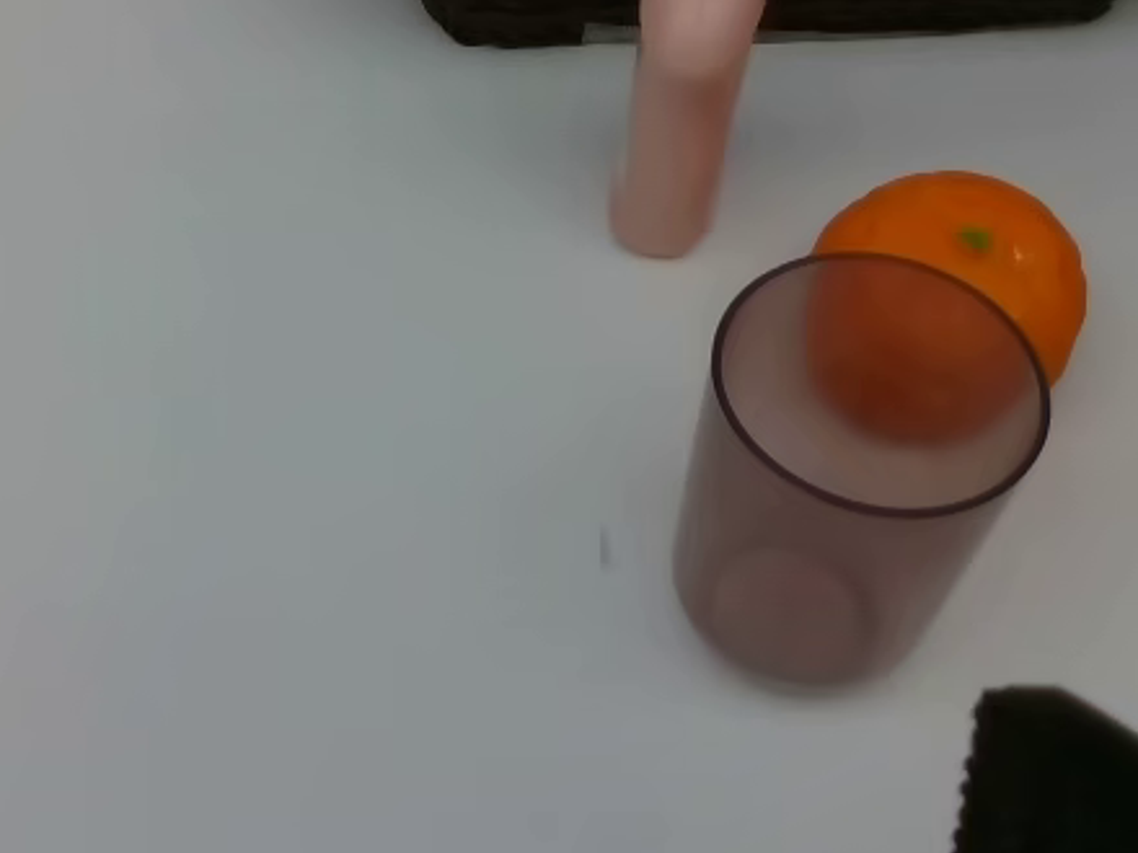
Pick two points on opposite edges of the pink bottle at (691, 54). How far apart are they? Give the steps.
Physical size ~ 3.0 cm
Endpoints: (639, 44), (745, 65)
Size in the image = sqrt((745 - 639)**2 + (65 - 44)**2) = 108 px
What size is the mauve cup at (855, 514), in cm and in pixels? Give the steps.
Physical size ~ 10.5 cm
Endpoints: (822, 685), (905, 261)
Size in the image = sqrt((905 - 822)**2 + (685 - 261)**2) = 432 px
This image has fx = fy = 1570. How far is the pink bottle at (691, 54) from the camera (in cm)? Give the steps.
Depth = focal length * physical size / size in the image = 1570 * 3.0 / 108 = 43.6 cm
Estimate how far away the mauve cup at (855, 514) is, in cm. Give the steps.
Depth = focal length * physical size / size in the image = 1570 * 10.5 / 432 = 38.2 cm
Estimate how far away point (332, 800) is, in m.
0.386
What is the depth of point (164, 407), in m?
0.454
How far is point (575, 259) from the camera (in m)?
0.487
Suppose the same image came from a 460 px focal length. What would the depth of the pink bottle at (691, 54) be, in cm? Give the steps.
Depth = focal length * physical size / size in the image = 460 * 3.0 / 108 = 12.8 cm
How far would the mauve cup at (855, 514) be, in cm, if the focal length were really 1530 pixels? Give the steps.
Depth = focal length * physical size / size in the image = 1530 * 10.5 / 432 = 37.2 cm
